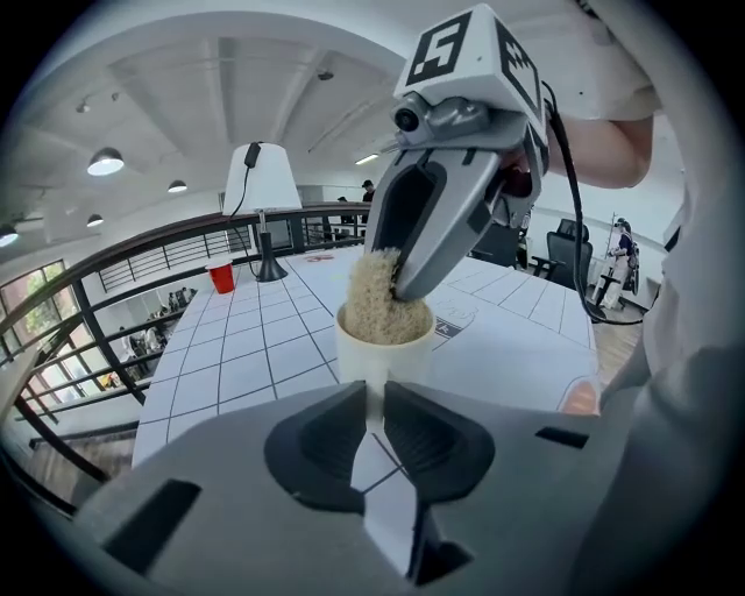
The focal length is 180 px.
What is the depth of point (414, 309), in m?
0.118
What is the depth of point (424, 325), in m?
0.122
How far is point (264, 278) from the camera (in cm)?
45.9
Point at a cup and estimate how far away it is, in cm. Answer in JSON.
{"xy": [370, 363], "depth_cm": 11.9}
